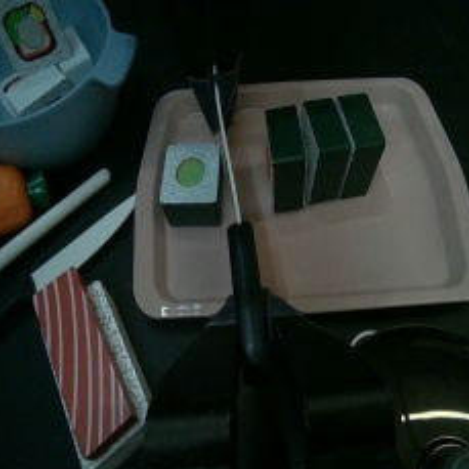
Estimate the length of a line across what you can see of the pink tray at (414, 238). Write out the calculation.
Physical size ≈ 15.4 cm
Opposite edges: (349, 81), (367, 308)
Apparent size = sqrt((367 - 349)^2 + (308 - 81)^2) = 228 px
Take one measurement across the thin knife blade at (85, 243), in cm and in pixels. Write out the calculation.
Physical size ≈ 1.5 cm
Opposite edges: (79, 235), (93, 253)
Apparent size = sqrt((93 - 79)^2 + (253 - 235)^2) = 23 px
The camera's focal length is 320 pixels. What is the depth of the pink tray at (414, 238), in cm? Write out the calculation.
Distance = focal length * physical size / apparent size = 320 * 15.4 / 228 = 21.6 cm
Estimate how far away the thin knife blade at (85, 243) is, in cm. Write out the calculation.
Distance = focal length * physical size / apparent size = 320 * 1.5 / 23 = 20.9 cm
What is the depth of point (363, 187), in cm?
22.4
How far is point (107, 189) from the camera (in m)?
0.24
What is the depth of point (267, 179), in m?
0.24
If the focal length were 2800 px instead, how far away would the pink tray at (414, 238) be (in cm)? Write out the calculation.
Distance = focal length * physical size / apparent size = 2800 * 15.4 / 228 = 189.1 cm
